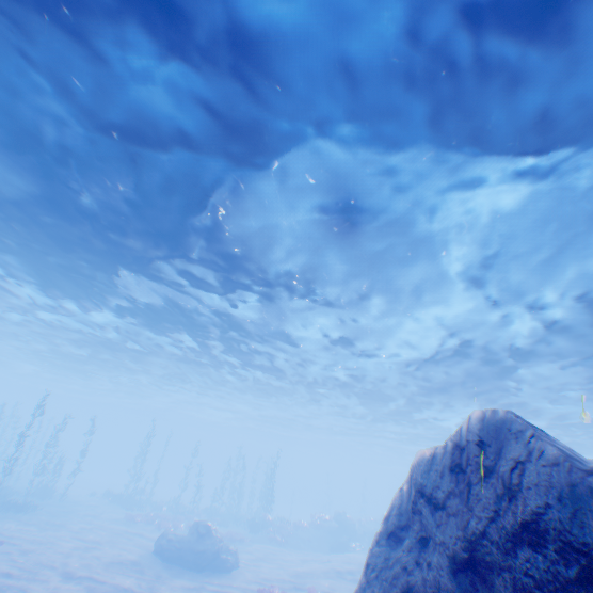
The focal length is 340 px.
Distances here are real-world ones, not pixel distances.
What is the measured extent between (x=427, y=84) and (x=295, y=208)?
4.66 meters

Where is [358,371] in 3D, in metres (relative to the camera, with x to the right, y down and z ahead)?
(4.20, 5.11, 23.08)

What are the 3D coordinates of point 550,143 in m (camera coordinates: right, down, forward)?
(5.37, -3.23, 7.40)

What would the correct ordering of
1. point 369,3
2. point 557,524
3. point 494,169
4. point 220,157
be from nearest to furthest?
point 557,524 < point 369,3 < point 494,169 < point 220,157

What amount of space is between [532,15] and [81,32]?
832cm

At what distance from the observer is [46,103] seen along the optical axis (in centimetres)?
865

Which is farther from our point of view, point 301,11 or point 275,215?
point 275,215

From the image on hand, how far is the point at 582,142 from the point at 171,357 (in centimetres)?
2835

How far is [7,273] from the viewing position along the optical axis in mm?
18740

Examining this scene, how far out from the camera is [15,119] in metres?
9.26

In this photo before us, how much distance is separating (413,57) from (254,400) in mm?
37150

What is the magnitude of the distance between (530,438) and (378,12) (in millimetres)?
6975

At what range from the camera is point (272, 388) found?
1265 inches

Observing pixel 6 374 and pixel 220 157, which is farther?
pixel 6 374

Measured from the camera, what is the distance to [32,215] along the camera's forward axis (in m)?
13.2

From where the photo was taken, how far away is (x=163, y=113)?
8.32m

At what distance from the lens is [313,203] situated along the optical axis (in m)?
10.1

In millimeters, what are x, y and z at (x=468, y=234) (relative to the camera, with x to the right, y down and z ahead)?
(5018, -1813, 10105)

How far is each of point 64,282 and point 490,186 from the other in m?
20.1

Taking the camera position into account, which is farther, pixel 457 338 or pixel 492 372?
pixel 492 372

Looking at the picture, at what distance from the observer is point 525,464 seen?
13.3 ft

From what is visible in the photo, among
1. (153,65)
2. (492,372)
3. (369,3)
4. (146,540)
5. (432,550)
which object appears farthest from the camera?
(146,540)

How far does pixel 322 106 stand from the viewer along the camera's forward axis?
7.51m
